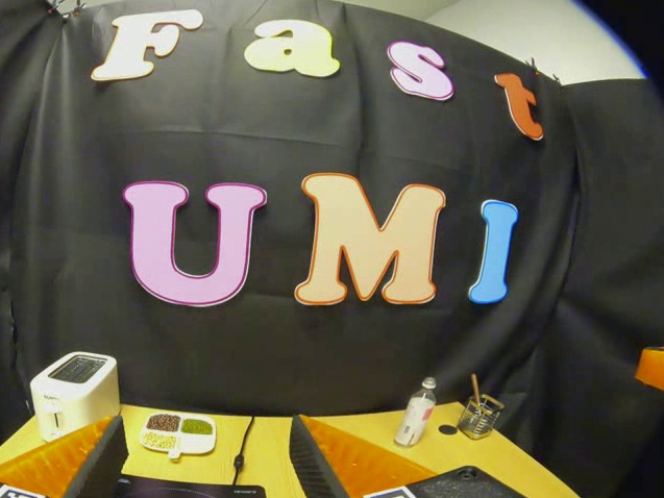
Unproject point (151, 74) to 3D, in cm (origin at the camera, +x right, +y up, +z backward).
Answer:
(-36.3, 47.6, -59.0)

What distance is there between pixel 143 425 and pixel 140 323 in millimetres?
254

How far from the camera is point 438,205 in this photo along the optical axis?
2.567 feet

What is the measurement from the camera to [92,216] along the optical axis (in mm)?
553

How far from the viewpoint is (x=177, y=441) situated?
1.602 feet

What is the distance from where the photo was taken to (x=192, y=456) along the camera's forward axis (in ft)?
1.517

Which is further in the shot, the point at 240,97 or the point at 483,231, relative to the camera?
the point at 483,231

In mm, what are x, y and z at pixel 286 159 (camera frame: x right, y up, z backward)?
(-86, 211, -671)

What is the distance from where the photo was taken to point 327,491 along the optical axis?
0.265 ft

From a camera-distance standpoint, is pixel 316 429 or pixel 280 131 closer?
pixel 316 429

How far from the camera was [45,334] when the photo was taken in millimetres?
507

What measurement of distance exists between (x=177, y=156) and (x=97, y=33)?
21.12 inches

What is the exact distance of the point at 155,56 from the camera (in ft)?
1.938

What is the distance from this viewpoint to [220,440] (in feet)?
1.770

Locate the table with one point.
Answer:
(521, 471)

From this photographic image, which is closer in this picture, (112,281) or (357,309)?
(112,281)

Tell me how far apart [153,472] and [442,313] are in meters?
0.741

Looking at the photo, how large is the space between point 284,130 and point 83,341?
686 mm
